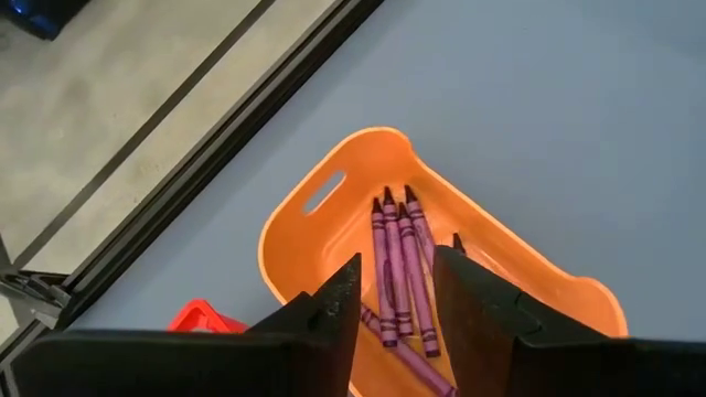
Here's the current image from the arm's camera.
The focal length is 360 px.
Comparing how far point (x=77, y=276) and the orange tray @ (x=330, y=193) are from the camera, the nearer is the orange tray @ (x=330, y=193).
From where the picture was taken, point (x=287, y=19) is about 1501 mm away.
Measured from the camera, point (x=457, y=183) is 232 mm away.
